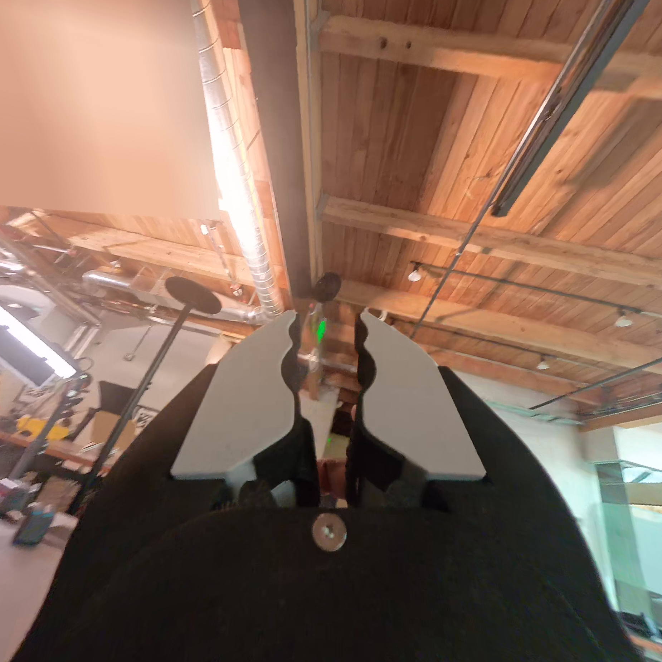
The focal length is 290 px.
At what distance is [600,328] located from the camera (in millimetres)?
3480

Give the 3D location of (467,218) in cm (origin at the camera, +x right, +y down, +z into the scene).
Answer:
(127.8, -105.2, 271.5)

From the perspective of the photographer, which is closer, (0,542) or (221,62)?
(0,542)

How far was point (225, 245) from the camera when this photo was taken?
3.97 meters

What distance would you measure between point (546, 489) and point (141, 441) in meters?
0.09

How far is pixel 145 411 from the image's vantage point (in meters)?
3.23

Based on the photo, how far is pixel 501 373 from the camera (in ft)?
15.28

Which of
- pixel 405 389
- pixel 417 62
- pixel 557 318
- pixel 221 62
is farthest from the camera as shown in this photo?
pixel 557 318

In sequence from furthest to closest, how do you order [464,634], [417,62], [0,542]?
1. [417,62]
2. [0,542]
3. [464,634]

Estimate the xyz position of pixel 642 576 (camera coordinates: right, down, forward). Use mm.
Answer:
(3848, 3033, 3560)

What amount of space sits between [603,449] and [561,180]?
4.38m

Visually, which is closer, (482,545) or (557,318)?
(482,545)

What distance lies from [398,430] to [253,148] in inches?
117.74

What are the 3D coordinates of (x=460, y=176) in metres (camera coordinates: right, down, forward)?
(1.070, -1.278, 2.407)

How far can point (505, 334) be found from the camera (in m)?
3.56

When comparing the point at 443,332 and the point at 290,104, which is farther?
the point at 443,332

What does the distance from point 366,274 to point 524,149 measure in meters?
2.08

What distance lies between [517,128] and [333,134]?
1343 mm

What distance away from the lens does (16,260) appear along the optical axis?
4217mm

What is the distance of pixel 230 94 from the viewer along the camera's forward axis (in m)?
1.67

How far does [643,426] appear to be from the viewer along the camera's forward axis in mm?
4309

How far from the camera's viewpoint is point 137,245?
4116mm

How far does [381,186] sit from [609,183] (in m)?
1.70
